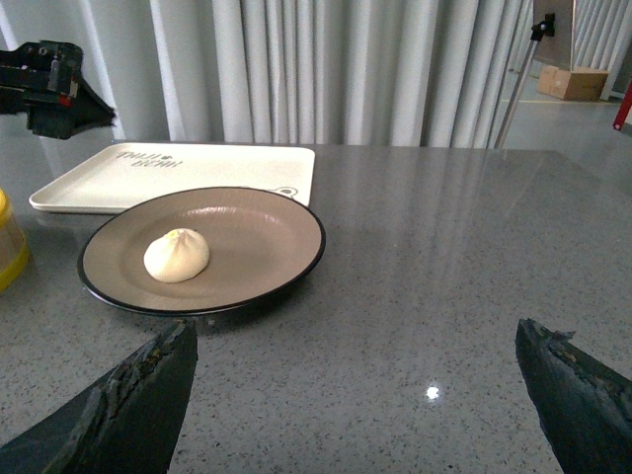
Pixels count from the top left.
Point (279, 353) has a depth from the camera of 31.4 centimetres.
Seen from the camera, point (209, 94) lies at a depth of 78.5 centimetres.
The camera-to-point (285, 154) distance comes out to 72.7 centimetres.
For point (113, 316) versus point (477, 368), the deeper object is point (113, 316).
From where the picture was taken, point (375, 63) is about 72.9 centimetres away.
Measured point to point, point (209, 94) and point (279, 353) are 63.5 centimetres apart.
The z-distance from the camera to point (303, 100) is 76.1 centimetres.
